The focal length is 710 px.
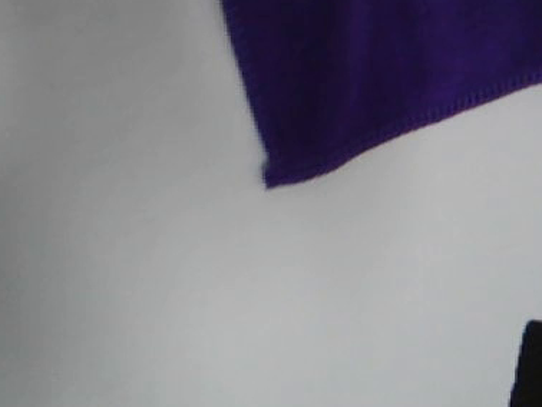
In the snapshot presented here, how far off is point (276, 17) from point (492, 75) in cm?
7.5

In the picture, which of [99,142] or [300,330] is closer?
[99,142]

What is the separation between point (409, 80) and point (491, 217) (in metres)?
0.06

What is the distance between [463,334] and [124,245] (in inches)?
4.84

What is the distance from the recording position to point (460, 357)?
25.2 centimetres

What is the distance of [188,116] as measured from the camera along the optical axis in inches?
7.92

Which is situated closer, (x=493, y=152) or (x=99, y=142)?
(x=99, y=142)

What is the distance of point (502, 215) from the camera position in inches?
9.60

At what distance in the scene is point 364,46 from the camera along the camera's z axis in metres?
0.21

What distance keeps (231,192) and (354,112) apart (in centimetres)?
4.5

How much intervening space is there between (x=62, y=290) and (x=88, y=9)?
0.08 m

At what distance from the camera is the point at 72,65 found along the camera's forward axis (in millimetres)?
188

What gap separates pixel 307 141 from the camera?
0.21m

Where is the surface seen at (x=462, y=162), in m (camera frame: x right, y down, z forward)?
(0.062, -0.013, 0.234)

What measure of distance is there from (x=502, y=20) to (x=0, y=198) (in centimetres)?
16.0

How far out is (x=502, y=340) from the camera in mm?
256

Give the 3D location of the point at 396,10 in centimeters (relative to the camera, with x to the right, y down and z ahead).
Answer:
(3.7, -5.8, 21.3)

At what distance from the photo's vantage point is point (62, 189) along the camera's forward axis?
194 mm

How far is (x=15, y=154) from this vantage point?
0.617ft

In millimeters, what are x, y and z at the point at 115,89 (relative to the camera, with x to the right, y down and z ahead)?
(-43, -32, 193)

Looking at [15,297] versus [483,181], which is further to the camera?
[483,181]
